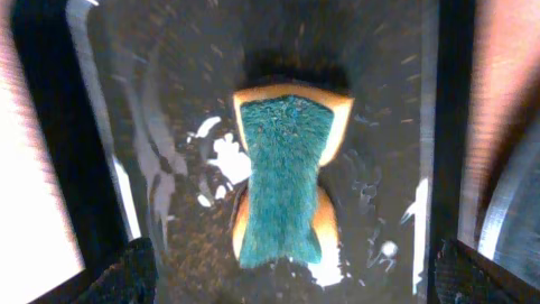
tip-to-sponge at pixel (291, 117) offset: Left 0 in, up 0 in and forward 3 in.
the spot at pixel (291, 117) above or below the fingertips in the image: Above.
